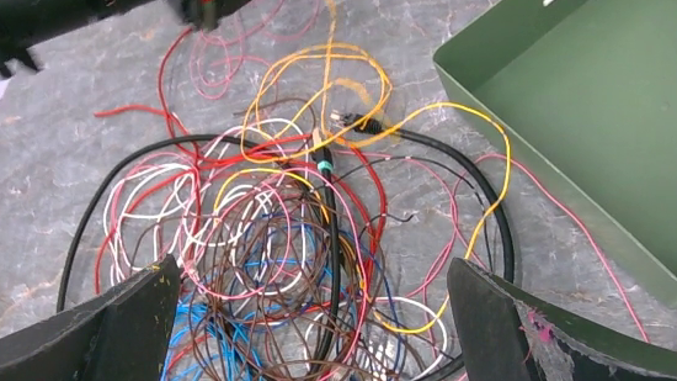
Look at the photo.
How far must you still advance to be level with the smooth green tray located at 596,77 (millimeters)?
191mm

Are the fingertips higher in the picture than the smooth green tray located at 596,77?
no

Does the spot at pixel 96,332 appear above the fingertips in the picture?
no

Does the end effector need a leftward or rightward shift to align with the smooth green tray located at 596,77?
right

